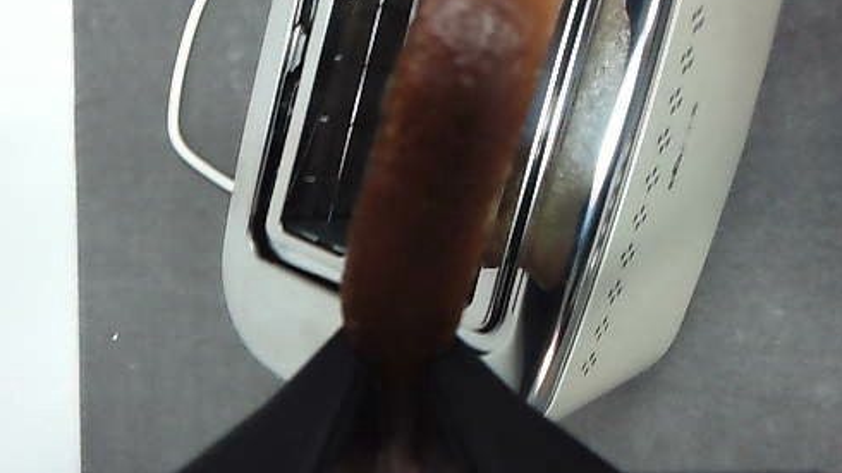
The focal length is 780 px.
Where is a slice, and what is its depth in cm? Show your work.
Location: (445, 128)
Edge pixels: (382, 100), (518, 144)
Size in pixels = √((518 - 382)² + (144 - 100)²) = 143 px
Actual size ≈ 1.7 cm
Depth = focal length · actual size / size in pixels = 780 · 1.7 / 143 = 9.3 cm
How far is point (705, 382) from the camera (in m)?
0.392
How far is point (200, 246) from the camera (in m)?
0.605
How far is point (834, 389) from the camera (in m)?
0.360
